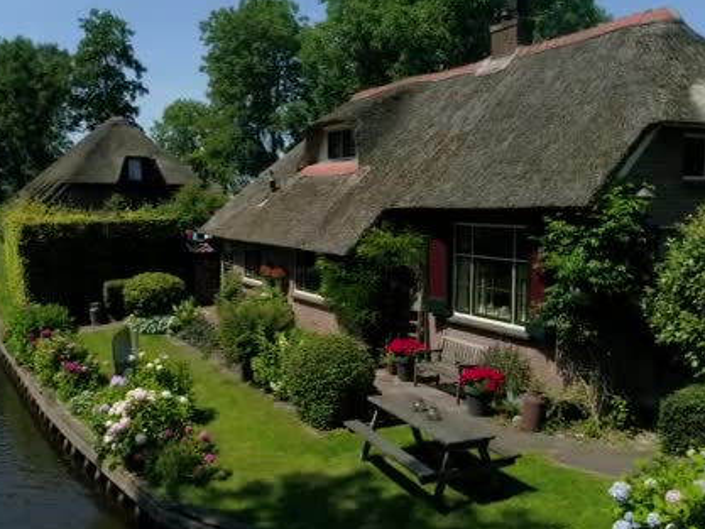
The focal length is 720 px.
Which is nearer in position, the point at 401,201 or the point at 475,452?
the point at 475,452

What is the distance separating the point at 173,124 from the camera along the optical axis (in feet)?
200

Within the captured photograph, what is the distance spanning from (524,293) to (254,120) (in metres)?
40.8

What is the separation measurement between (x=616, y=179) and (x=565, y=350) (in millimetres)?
2982

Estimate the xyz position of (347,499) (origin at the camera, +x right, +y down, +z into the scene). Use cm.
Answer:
(-7, 305, 934)

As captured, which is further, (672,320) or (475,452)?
(475,452)

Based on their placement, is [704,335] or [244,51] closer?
[704,335]

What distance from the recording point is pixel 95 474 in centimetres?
1219

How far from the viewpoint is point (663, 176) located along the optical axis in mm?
12694

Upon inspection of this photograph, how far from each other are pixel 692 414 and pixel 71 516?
30.0ft

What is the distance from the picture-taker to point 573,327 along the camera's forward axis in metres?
11.9

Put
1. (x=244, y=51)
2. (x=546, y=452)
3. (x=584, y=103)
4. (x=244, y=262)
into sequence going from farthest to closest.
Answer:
(x=244, y=51)
(x=244, y=262)
(x=584, y=103)
(x=546, y=452)

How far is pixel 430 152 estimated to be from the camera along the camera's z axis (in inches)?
663

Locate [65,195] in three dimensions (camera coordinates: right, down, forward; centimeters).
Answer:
(-1503, -362, 3720)

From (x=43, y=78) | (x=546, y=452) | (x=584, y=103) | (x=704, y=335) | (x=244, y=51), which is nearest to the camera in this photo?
(x=704, y=335)

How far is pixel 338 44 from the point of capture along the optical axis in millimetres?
39793

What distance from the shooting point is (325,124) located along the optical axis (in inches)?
831

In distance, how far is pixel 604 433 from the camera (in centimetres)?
1144

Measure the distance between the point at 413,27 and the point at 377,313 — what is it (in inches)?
961

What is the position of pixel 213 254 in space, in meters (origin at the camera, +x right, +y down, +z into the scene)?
(-5.23, -0.38, 26.99)

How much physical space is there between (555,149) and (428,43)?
25.4 metres

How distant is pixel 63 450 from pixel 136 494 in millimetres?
4423

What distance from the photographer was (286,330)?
1557 cm
